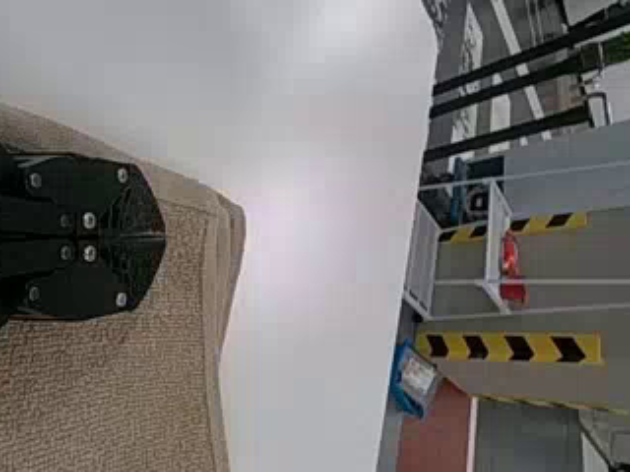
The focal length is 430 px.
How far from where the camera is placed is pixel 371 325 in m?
0.392

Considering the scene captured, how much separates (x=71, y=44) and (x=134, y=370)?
16.7cm

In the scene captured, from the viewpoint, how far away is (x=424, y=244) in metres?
2.219

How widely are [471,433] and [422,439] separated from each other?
625 mm

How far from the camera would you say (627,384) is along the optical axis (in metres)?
1.829

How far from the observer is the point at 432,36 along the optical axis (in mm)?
630

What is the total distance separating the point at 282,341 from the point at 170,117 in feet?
0.543

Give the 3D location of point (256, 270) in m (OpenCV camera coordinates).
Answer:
(-0.040, 0.023, 0.290)

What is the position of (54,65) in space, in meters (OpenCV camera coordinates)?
(-0.127, -0.083, 0.204)

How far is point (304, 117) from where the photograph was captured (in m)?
0.359

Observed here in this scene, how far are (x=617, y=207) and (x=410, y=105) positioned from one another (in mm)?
1862

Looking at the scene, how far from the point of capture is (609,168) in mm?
2007

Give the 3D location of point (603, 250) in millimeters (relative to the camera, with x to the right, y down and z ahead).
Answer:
(1247, 64, 1858)

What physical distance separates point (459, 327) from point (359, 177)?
5.951ft

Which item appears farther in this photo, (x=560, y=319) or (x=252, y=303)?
(x=560, y=319)

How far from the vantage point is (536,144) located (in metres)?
2.342

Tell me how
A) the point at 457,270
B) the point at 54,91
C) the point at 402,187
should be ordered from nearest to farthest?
the point at 54,91
the point at 402,187
the point at 457,270

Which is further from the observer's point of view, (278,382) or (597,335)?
(597,335)

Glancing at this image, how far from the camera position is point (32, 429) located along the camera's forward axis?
16.9 centimetres

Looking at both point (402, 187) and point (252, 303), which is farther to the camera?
point (402, 187)

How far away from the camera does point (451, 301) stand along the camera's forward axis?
83.60 inches

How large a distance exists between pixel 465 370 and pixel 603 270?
79.3 centimetres

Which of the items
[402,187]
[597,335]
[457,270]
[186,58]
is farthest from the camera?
[457,270]
